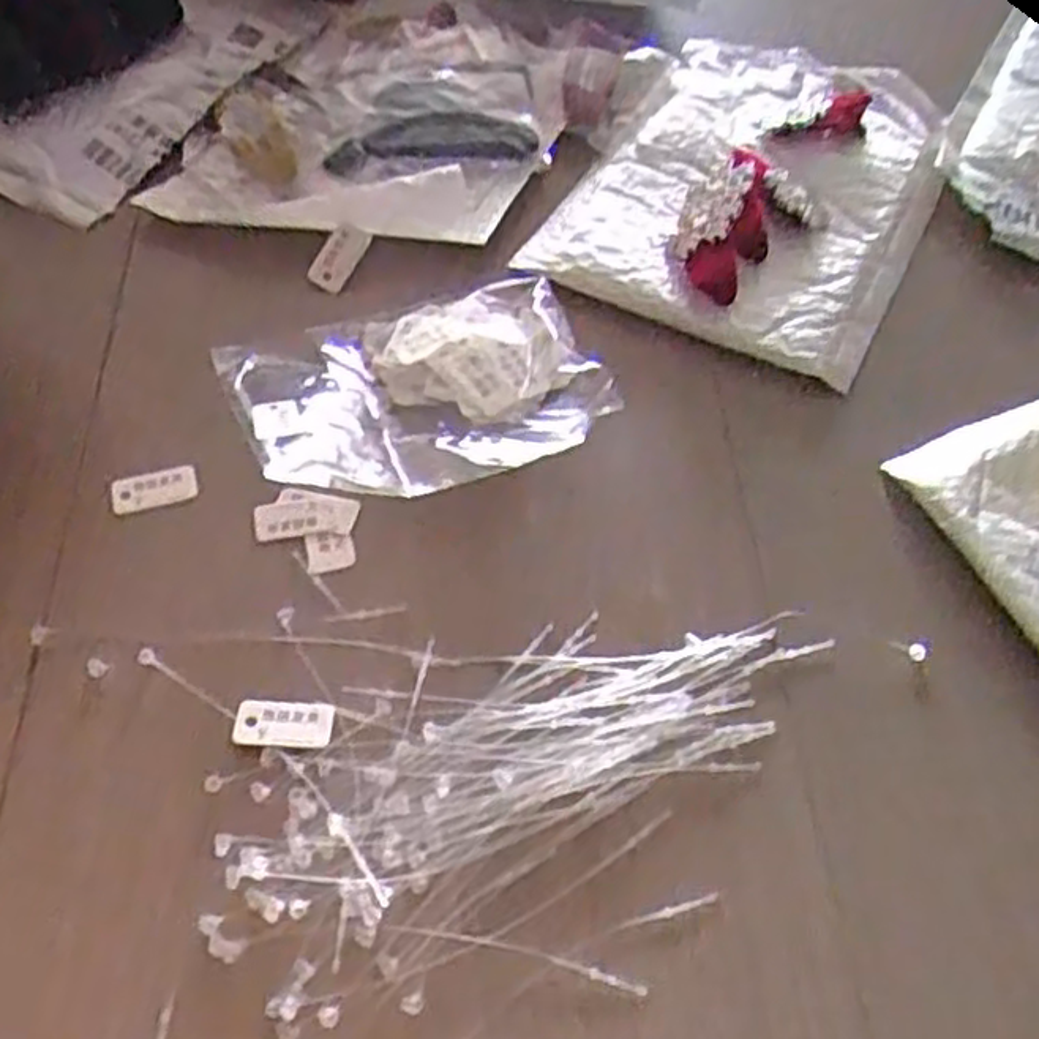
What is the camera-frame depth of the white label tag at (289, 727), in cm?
27.8
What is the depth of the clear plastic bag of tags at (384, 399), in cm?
33.3
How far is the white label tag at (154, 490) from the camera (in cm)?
32.6
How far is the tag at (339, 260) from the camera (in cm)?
37.9
